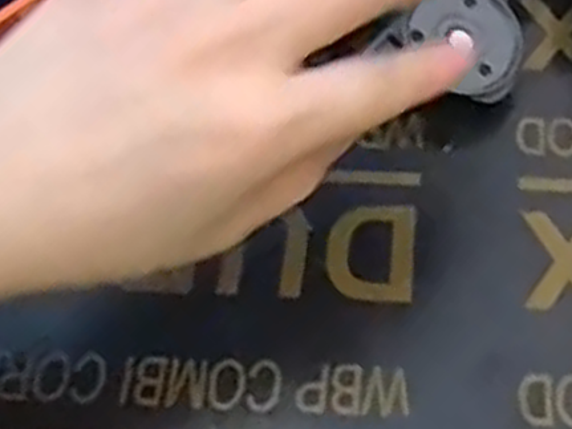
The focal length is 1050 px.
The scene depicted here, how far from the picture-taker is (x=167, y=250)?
272mm

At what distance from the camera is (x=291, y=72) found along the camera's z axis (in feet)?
0.872

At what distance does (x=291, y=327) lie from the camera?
0.329 m

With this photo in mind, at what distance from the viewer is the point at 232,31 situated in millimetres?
257

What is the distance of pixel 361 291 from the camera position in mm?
332

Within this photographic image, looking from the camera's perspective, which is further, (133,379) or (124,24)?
(133,379)

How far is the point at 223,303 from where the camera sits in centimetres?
33.5

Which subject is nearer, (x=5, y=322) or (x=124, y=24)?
(x=124, y=24)

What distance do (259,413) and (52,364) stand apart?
67 mm

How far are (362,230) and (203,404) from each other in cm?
7.7

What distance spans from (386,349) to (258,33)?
4.39 inches

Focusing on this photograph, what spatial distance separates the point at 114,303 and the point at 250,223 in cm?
6.9

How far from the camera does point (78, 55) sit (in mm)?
260

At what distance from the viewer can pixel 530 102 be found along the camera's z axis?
36.9 cm

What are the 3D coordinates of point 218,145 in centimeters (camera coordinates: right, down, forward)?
(-1.6, -1.7, 25.5)

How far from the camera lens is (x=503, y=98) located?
14.26 inches

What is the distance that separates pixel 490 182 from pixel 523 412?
0.277ft

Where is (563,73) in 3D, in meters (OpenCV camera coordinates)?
(0.102, -0.052, 0.377)

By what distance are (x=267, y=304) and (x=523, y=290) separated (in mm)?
81

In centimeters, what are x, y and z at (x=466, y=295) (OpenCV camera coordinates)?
(5.7, 2.6, 32.8)
